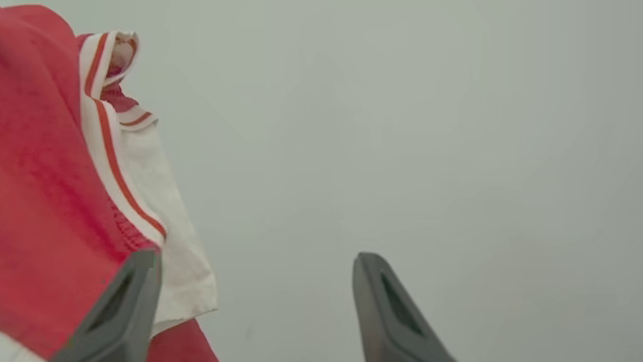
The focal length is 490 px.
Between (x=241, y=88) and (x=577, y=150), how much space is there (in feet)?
1.402

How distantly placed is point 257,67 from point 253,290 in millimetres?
348

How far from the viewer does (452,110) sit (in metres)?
0.621

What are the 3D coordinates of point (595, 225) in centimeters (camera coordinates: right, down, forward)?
(31.5, 5.2, 59.9)

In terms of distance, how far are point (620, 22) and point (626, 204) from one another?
0.636 ft

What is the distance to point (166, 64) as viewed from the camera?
73.6 cm

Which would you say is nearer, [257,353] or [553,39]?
[553,39]

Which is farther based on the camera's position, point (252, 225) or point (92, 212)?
point (252, 225)

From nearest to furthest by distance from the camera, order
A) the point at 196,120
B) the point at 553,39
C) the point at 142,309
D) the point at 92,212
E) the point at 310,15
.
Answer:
the point at 142,309 < the point at 92,212 < the point at 553,39 < the point at 310,15 < the point at 196,120

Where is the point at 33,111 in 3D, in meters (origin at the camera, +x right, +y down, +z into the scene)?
(-0.108, -0.027, 0.177)

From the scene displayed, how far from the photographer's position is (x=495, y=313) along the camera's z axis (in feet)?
2.178

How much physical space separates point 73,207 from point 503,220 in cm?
55.6

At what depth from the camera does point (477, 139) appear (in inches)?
24.35

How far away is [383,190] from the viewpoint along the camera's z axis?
0.673 meters

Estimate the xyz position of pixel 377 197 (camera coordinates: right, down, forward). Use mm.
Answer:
(73, 22, 678)

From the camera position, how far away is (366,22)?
2.059 ft

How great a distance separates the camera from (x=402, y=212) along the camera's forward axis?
0.672 m

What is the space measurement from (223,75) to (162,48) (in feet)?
0.360

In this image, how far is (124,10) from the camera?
0.734 metres

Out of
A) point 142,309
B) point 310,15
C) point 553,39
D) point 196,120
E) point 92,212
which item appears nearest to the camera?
point 142,309

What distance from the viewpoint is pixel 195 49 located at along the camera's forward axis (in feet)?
2.342

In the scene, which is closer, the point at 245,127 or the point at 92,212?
the point at 92,212

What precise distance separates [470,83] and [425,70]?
54 millimetres
